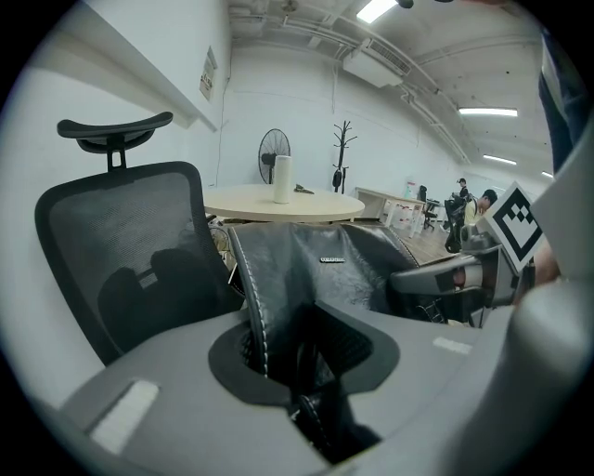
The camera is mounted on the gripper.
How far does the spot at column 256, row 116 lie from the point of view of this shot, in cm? Close to 159 cm.
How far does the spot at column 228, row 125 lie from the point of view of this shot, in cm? Close to 153 cm.
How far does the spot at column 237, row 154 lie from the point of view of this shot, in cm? Close to 171 cm.
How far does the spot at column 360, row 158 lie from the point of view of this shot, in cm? Close to 231 cm.
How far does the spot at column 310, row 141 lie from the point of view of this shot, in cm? Close to 195 cm.
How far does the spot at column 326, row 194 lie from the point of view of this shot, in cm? Close to 86 cm.
